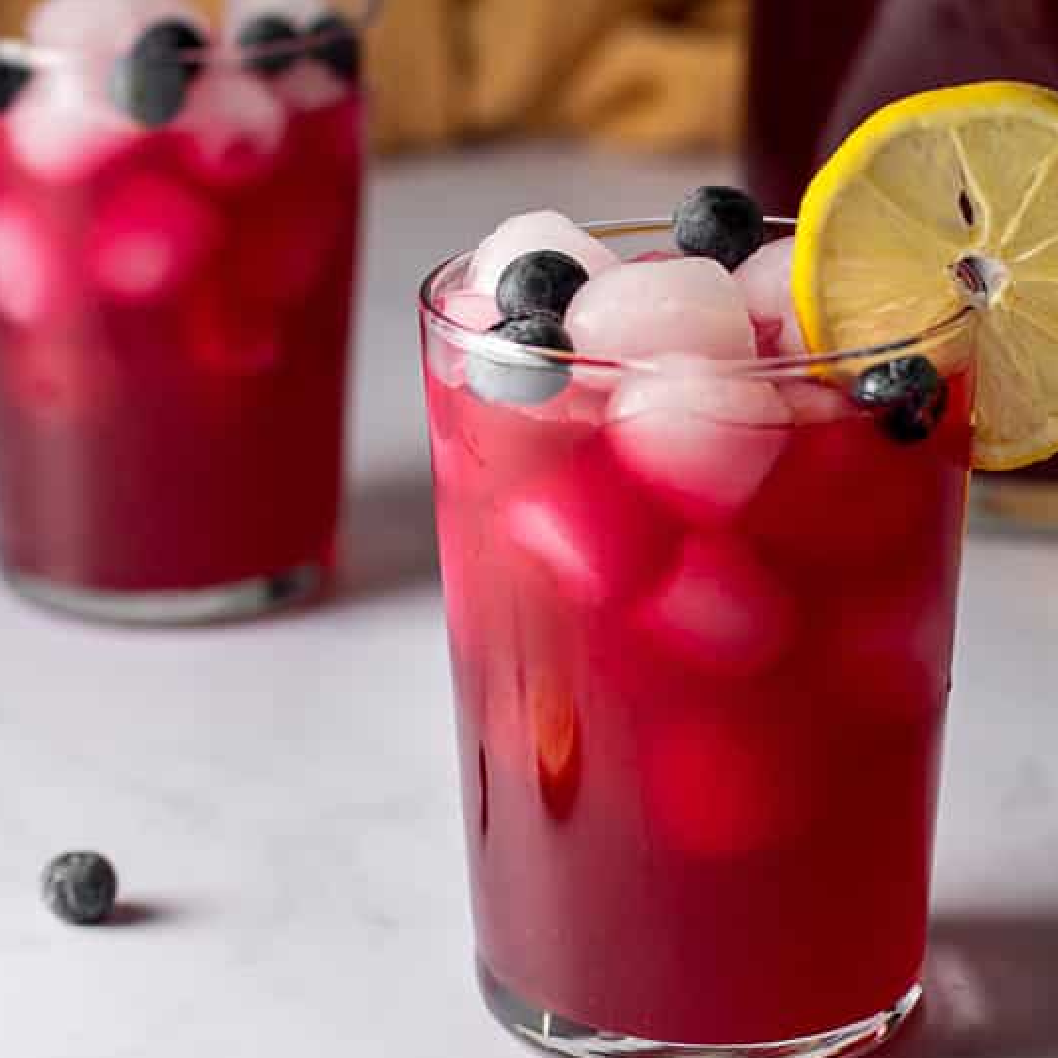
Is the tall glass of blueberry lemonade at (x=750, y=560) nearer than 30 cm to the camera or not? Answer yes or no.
No
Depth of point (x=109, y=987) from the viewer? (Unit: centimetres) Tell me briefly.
The camera is 77.8 cm from point (x=109, y=987).
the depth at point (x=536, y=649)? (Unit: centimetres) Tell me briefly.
The depth is 74.5 cm.
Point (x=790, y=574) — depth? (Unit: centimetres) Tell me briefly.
Estimated at 73.2 cm.
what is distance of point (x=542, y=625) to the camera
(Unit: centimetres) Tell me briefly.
Somewhere near 74.3 cm.
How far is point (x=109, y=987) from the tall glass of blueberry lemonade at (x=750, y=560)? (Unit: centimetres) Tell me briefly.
It's about 12.6 cm.
